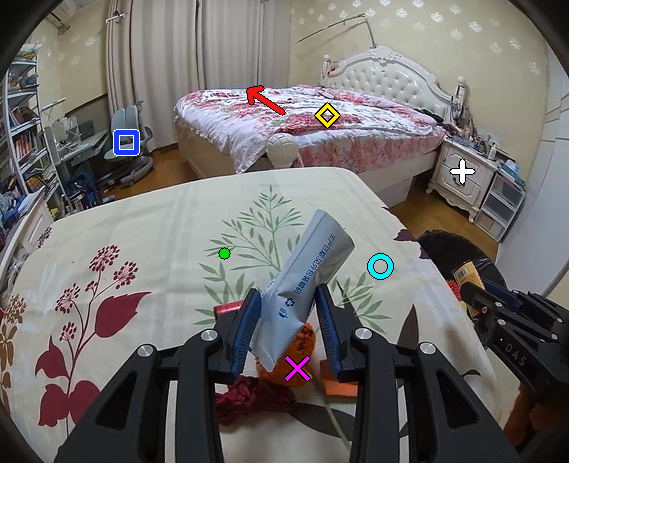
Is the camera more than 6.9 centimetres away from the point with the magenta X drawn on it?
Yes.
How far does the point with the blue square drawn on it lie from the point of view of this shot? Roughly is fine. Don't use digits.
One hundred seventy-six centimetres.
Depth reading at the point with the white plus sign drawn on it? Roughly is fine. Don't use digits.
One hundred thirty centimetres.
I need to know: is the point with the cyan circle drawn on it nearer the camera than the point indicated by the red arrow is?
Yes.
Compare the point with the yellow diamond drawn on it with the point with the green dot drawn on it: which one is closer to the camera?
The point with the green dot drawn on it.
